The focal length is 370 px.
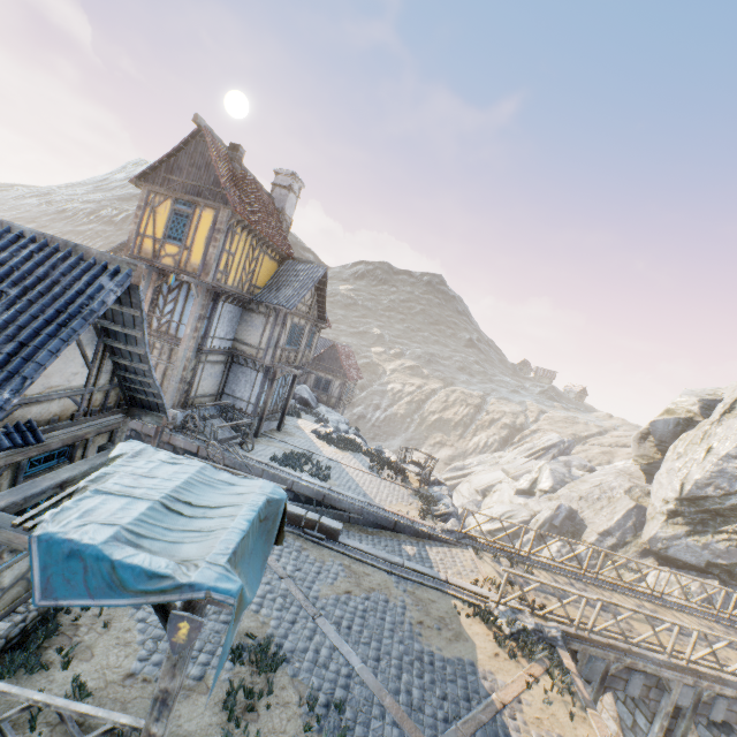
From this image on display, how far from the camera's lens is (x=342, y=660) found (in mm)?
7668

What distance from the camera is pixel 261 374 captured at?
774 inches

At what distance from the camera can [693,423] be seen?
30.4 m

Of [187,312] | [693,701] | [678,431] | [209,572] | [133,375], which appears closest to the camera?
[209,572]

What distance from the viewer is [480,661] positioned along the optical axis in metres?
8.87

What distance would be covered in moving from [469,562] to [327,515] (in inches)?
226

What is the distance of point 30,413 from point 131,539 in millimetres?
2693

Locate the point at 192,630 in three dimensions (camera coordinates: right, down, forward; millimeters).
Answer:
(-2072, 3091, 4348)

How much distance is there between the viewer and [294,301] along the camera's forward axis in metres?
18.7

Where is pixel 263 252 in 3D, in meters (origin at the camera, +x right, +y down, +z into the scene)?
(-5.26, -5.78, 18.39)

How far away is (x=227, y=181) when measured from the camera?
49.8ft

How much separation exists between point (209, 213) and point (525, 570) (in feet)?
60.8

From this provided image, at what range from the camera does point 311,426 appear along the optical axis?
25719 mm

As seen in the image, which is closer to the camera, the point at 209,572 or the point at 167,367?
the point at 209,572

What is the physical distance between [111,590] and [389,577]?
8546 mm

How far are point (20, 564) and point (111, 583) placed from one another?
3191mm

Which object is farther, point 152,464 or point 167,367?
point 167,367

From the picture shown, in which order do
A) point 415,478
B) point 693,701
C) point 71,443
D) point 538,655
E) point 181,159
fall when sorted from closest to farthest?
point 71,443
point 538,655
point 693,701
point 181,159
point 415,478

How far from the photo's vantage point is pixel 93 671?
5.95 metres

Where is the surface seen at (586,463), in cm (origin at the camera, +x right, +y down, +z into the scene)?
(2430, 1058, 4103)

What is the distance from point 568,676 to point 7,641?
37.8 feet

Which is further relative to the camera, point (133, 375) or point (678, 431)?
point (678, 431)

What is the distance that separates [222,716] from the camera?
5.89 m
